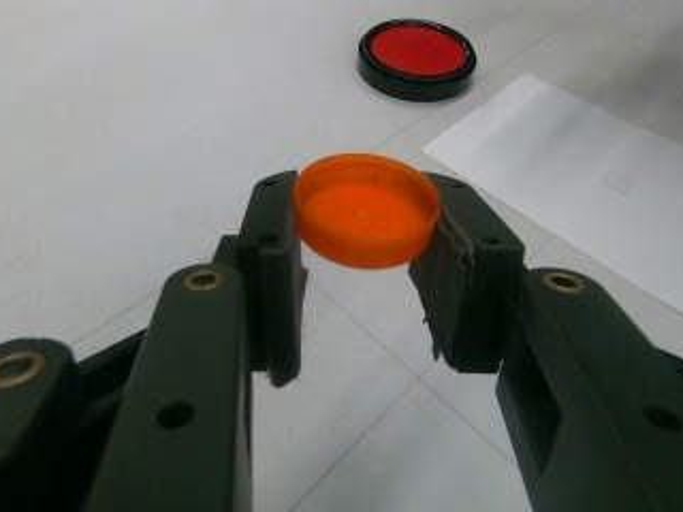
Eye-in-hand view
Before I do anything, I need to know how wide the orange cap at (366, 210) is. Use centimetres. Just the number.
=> 3
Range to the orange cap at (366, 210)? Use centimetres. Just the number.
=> 11
